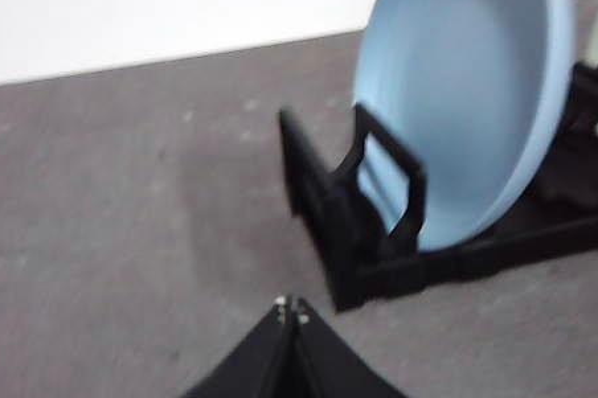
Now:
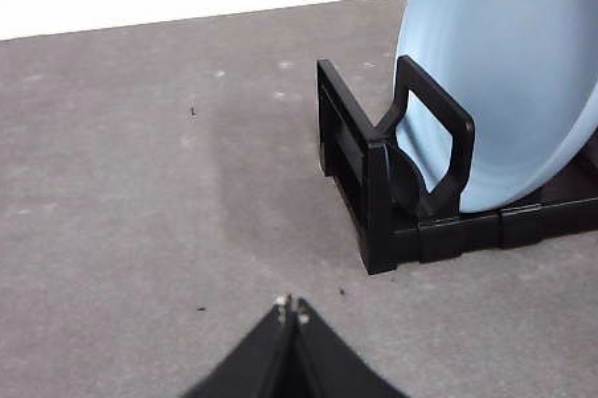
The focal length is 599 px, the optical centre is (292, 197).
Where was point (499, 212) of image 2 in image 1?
[455, 249]
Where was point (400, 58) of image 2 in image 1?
[357, 105]
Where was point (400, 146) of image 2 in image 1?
[360, 187]
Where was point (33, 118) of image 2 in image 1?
[4, 168]
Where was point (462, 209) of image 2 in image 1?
[420, 248]
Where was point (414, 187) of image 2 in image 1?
[375, 228]
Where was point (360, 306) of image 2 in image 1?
hidden
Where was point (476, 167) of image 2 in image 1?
[434, 205]
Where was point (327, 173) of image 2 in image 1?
[294, 214]
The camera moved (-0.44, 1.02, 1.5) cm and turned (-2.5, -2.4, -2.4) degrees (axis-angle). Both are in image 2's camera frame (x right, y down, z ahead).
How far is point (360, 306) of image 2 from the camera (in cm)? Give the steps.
Same point in image 1: hidden, so can't triangulate
Estimated depth ≈ 30.0 cm
